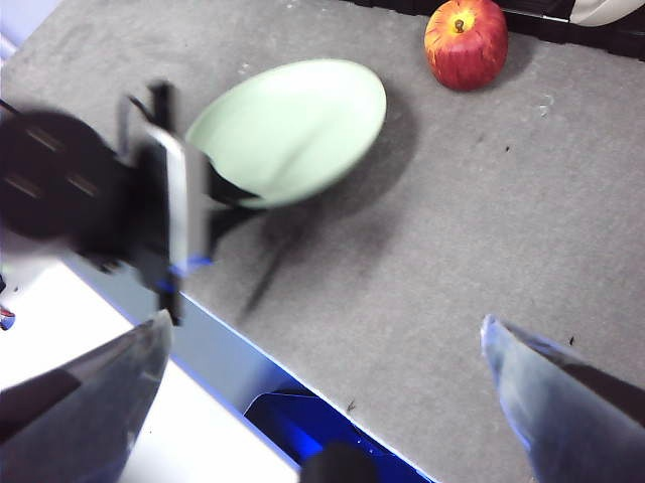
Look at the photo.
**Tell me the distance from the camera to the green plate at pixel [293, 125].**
46.1 cm

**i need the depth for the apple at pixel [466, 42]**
36.7 cm

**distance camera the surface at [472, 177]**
38.1 cm

